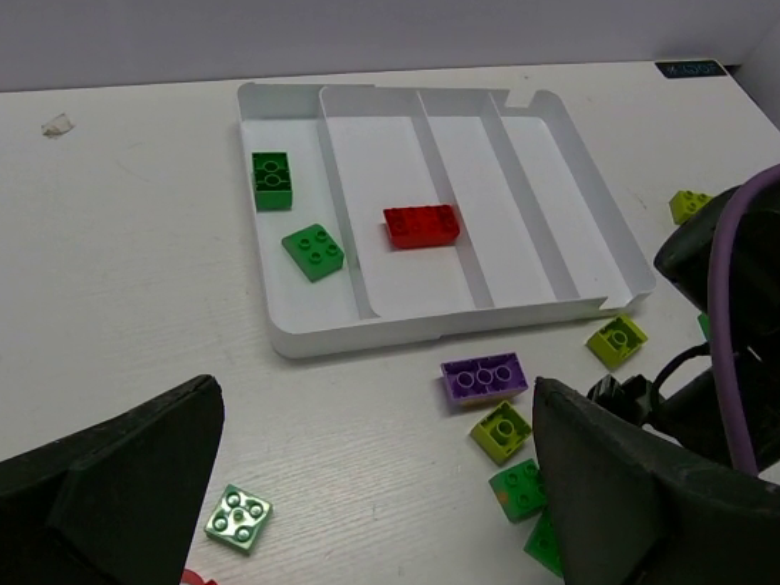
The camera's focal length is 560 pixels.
In a horizontally flipped, selfie-style version of this photo, is the green square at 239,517 on the left or right?
Right
Would you disagree or agree with calling it a mistake to say the green square is right of the gripper from the camera's view?
Agree
With scissors working down from the picture's top, which of the green square or the green brick at 312,246 do they reach first?
The green brick
